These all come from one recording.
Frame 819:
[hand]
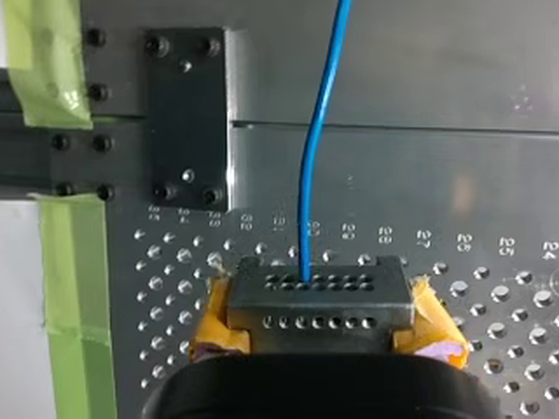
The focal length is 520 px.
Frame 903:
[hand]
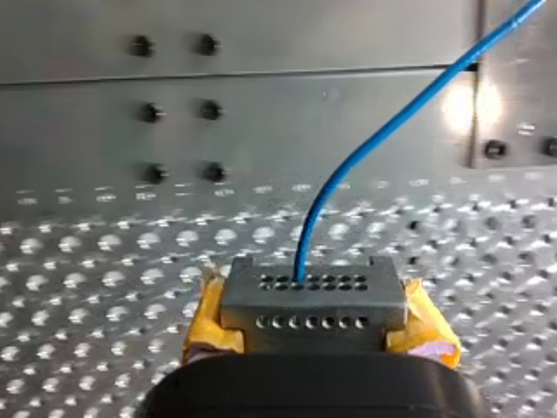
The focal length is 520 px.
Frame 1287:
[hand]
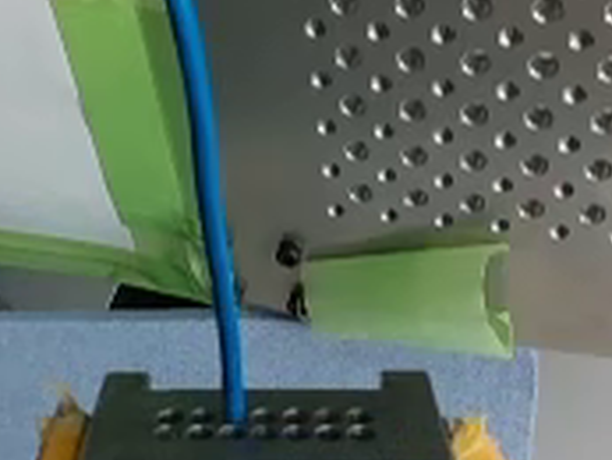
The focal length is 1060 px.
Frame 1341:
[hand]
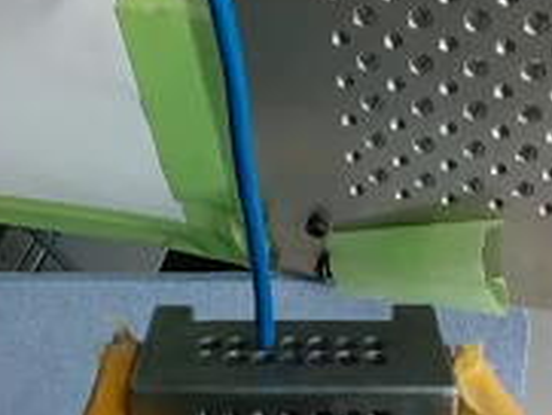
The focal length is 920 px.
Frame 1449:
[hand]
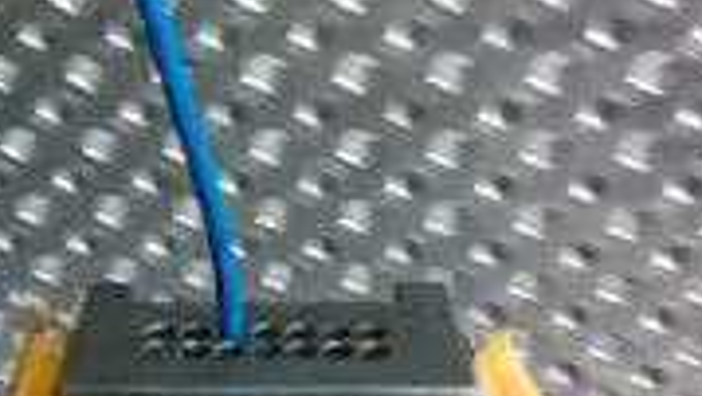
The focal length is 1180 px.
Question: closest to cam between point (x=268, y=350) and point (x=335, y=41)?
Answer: point (x=268, y=350)

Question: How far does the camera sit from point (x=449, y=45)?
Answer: 9.7 inches

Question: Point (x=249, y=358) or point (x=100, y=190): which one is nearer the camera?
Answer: point (x=249, y=358)

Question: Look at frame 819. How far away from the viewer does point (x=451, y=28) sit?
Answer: 9.7 inches

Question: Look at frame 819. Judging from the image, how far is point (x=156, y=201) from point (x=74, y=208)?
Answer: 2.5 inches

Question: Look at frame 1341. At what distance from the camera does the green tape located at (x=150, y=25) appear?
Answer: 14.5 inches

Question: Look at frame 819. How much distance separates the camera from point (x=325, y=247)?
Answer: 11.4 inches

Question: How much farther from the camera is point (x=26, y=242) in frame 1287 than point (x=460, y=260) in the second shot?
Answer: 7.7 inches

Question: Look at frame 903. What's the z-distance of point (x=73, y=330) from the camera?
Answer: 11.4 inches

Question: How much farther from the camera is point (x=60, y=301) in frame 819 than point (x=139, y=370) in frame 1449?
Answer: 9.5 inches

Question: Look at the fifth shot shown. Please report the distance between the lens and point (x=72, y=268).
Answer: 11.6 inches

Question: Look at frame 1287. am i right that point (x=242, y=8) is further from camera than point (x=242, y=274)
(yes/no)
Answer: no

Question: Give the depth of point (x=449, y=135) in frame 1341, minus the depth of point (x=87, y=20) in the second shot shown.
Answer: 4.5 inches

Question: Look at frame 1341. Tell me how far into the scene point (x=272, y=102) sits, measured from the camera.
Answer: 15.0 inches

